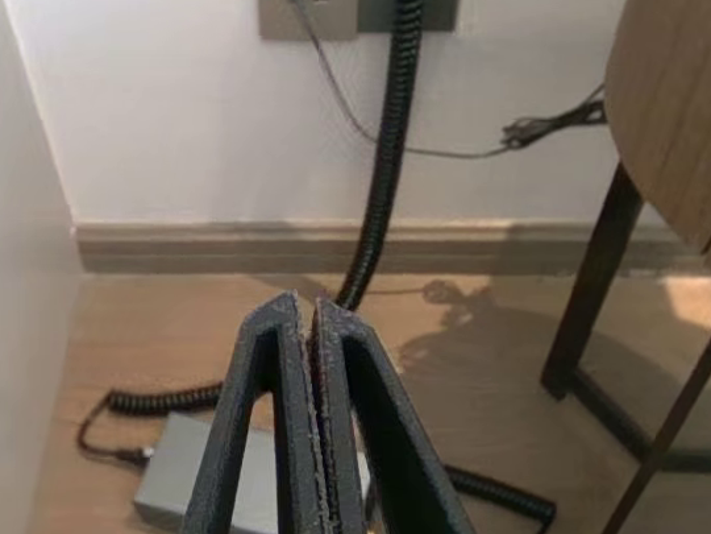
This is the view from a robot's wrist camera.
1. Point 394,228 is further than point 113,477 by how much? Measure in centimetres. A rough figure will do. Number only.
15
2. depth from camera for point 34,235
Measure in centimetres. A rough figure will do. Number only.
82
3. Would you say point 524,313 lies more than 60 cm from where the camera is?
yes
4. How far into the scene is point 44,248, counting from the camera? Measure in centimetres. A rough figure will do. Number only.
84
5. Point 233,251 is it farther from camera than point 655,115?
yes
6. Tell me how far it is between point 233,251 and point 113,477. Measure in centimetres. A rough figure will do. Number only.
29
